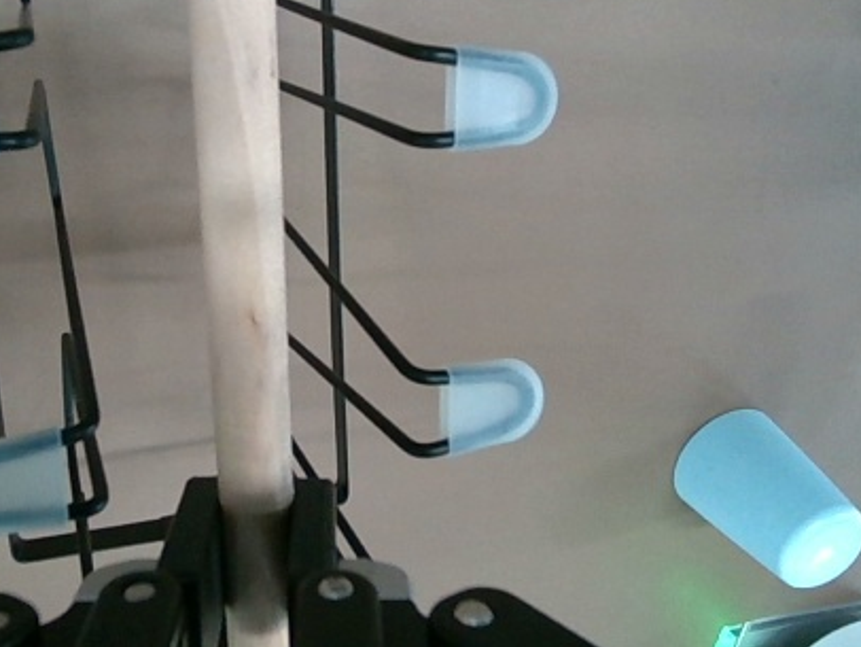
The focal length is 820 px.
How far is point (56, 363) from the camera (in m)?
0.372
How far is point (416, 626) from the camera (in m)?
0.115
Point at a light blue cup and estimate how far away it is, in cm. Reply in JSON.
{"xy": [741, 471], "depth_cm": 47.5}
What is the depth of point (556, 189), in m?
0.408
